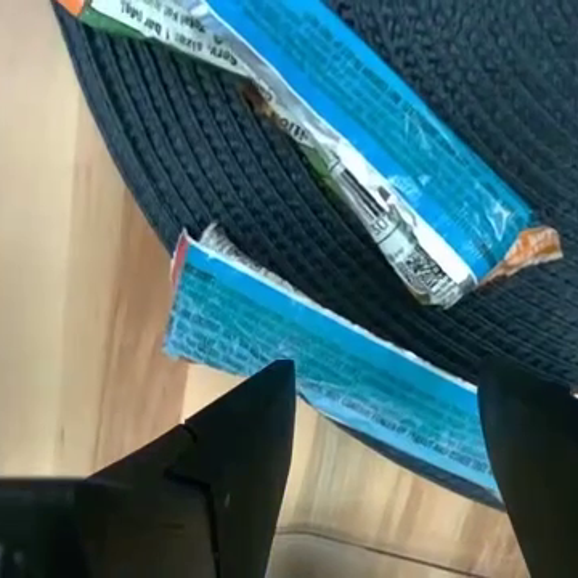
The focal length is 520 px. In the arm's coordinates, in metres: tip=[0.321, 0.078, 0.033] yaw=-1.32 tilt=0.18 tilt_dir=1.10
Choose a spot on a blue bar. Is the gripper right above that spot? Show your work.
Blue bar: pixel (307, 370)
Spot straight below the gripper: (399, 324)
Gap right in the picture ≈ -0.024 m
Gap up in the picture ≈ -0.008 m
Picture right, in the arm's axes = (cos(yaw), sin(yaw)) = (cos(-1.32), sin(-1.32)) = (0.248, -0.969)
Picture up, in the arm's axes = (-sin(yaw), cos(yaw)) = (0.969, 0.248)
Move = gap right × picture right + gap up × picture up = -0.024 × (0.248, -0.969) + (-0.008) × (0.969, 0.248) = (-0.014, 0.021) m
New position = tip + move = (0.321, 0.078) + (-0.014, 0.021) = (0.307, 0.099) m
Distance to move = √((-0.014)² + 0.021²) = 0.025 m
Lined up (within 0.02 m)? 0.025 ≥ 0.02, so no
